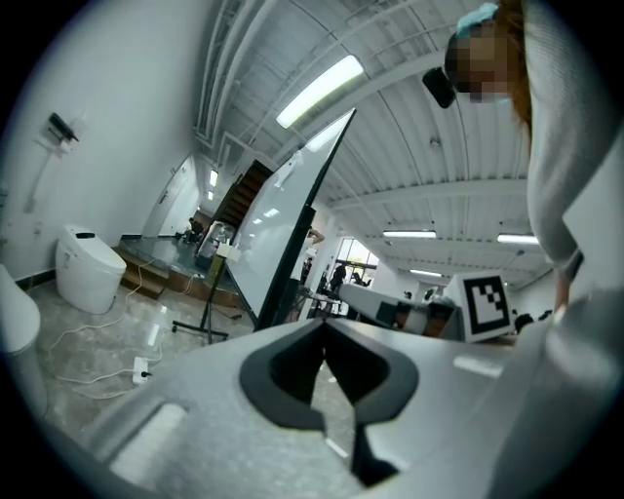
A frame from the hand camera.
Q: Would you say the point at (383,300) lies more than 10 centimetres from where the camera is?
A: yes
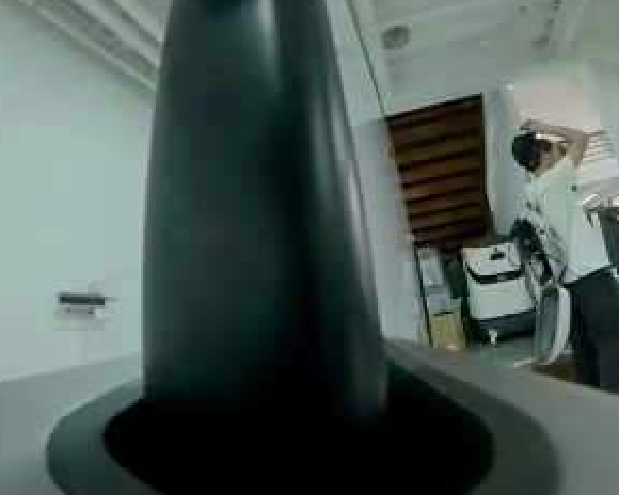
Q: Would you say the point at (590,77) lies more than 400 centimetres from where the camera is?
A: no
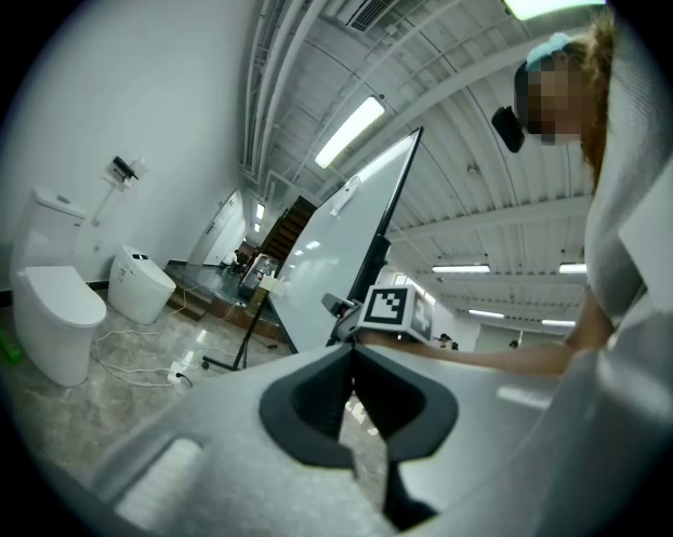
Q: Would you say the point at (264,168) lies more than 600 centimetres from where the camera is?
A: no
